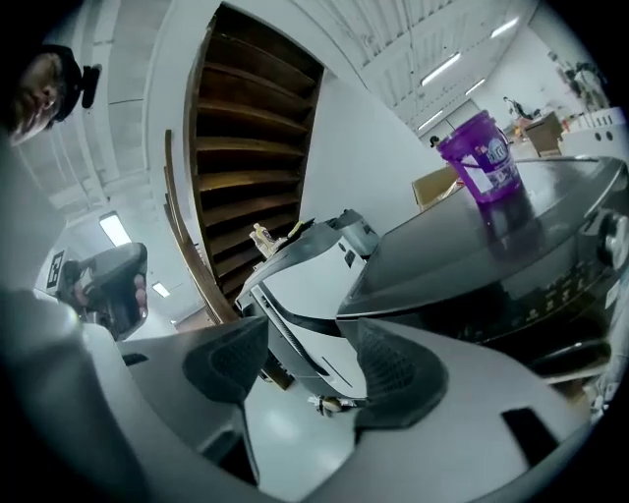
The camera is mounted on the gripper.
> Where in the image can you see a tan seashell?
Not in view.
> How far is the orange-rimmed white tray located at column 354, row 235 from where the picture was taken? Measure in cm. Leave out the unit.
Not in view.
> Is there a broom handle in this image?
No.
